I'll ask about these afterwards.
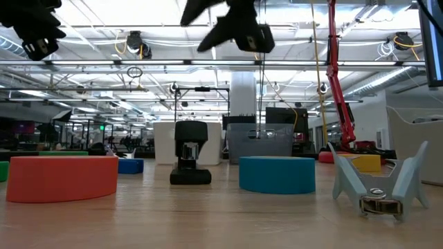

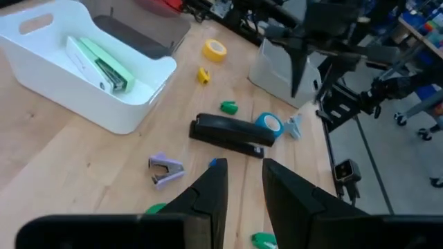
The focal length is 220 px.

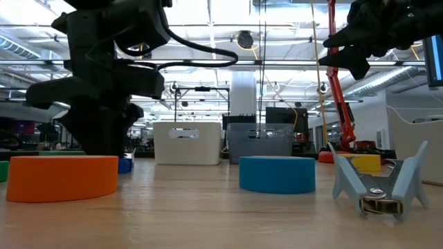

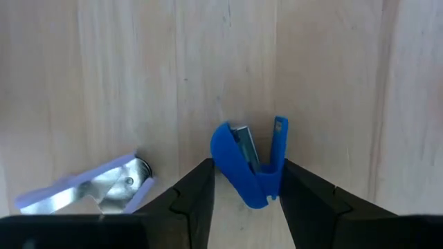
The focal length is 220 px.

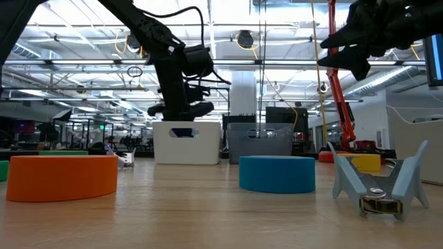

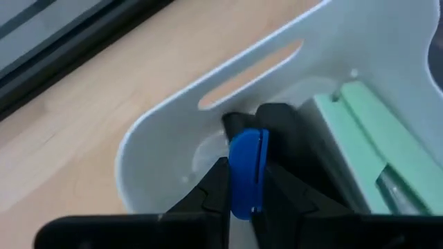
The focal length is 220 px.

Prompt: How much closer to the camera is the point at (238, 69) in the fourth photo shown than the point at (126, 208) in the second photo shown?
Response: 0.174 m

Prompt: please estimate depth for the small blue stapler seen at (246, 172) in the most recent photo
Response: 0.095 m

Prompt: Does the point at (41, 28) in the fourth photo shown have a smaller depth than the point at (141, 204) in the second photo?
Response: Yes

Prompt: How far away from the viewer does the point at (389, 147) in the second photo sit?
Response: 2.943 m

